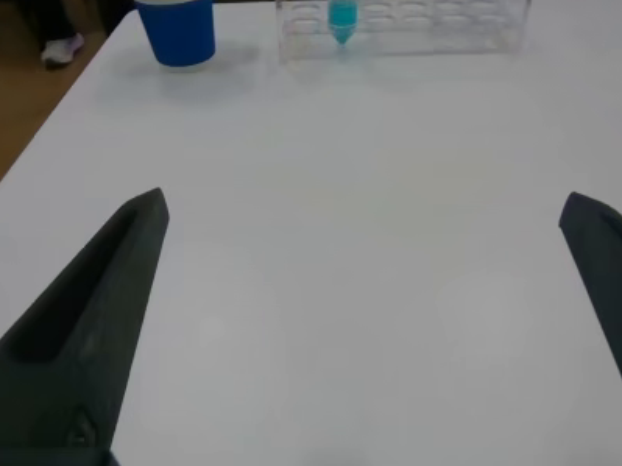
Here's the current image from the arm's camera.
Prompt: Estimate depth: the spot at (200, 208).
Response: 34.8 cm.

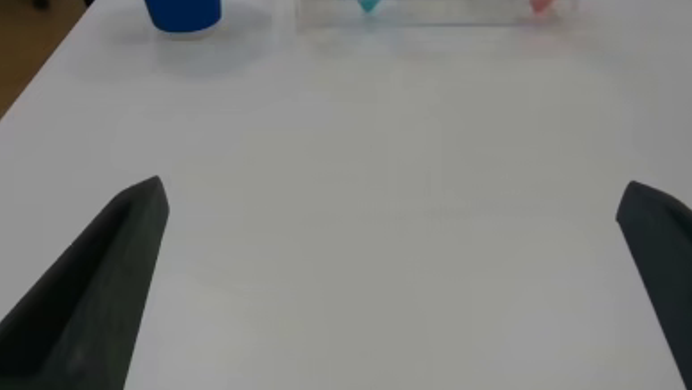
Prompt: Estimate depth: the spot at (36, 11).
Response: 226.7 cm.

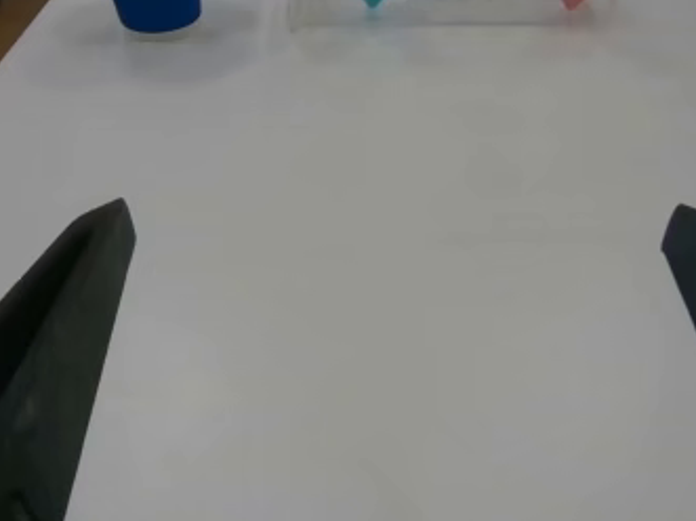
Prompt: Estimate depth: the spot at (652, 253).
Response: 32.8 cm.

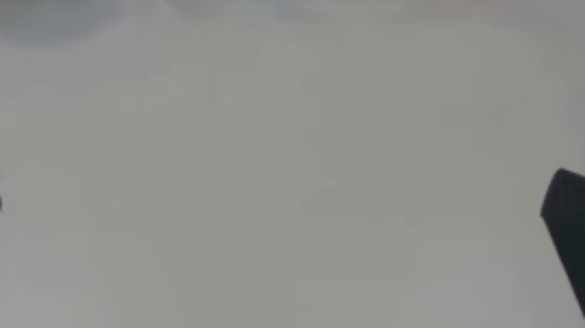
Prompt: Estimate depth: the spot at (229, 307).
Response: 28.3 cm.

